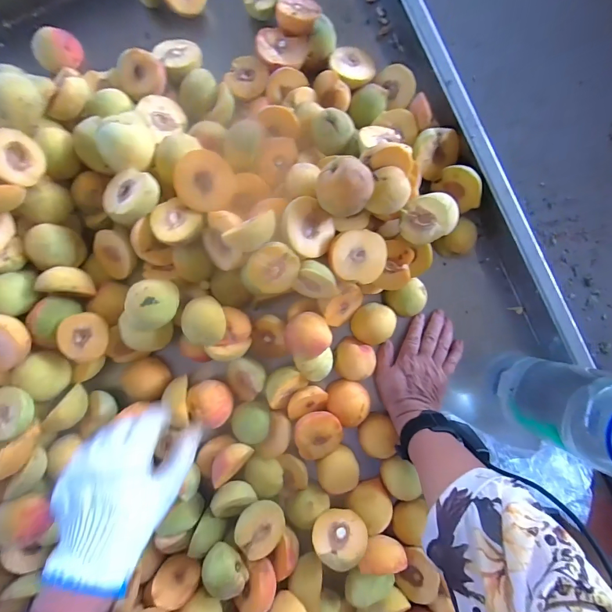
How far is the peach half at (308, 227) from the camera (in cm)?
37.8
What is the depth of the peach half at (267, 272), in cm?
37.2
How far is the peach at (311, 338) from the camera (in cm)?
40.9
